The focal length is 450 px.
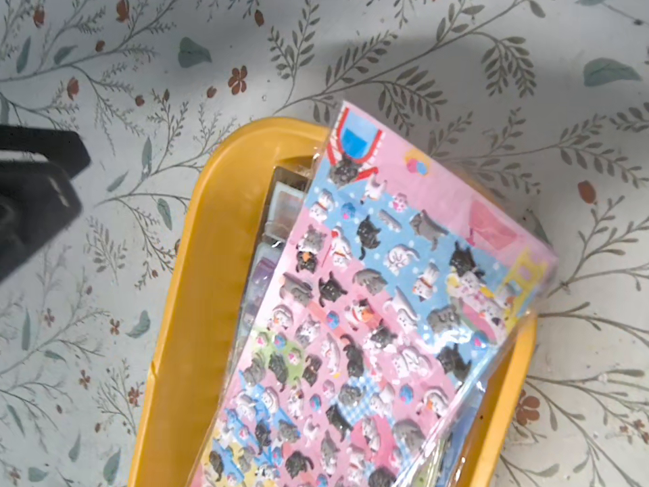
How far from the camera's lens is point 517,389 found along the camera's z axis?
138 millimetres

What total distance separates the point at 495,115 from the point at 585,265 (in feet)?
0.255

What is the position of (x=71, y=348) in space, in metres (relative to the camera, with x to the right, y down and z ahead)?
(-0.189, 0.078, 0.409)

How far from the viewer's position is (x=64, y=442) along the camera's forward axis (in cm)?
41.2

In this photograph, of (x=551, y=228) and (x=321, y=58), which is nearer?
(x=551, y=228)

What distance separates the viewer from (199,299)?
24.3cm

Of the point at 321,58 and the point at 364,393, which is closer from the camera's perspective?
the point at 364,393

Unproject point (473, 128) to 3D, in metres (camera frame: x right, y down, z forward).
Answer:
(0.072, -0.052, 0.211)

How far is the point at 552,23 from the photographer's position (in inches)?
7.47

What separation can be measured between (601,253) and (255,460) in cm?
18.2

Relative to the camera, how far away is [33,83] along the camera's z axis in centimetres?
44.3

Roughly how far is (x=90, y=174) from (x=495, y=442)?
1.173ft

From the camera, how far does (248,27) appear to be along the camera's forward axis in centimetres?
30.1

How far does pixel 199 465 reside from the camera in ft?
0.838

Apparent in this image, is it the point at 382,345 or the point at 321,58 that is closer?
the point at 382,345

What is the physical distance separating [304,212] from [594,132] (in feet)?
0.418

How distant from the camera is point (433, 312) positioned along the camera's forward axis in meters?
0.152

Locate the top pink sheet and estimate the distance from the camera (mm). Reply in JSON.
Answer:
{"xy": [364, 322], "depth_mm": 174}
